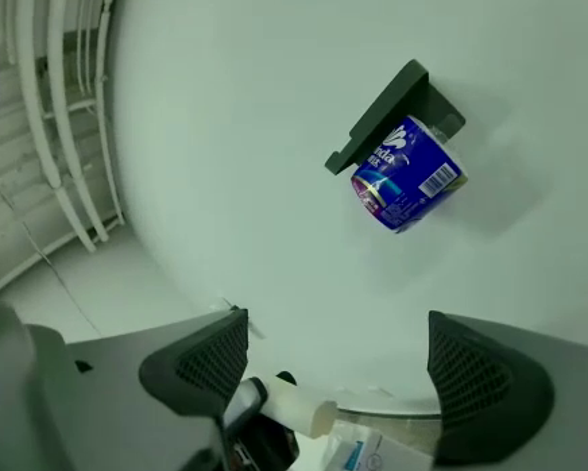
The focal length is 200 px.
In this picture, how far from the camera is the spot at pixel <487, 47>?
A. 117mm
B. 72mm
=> A. 117mm
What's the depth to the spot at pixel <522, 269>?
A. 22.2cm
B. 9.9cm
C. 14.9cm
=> A. 22.2cm
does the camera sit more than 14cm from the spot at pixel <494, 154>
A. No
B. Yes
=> B. Yes
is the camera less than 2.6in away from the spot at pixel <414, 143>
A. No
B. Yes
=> A. No
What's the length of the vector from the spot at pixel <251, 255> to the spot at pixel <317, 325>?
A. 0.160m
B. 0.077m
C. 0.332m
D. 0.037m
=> C. 0.332m
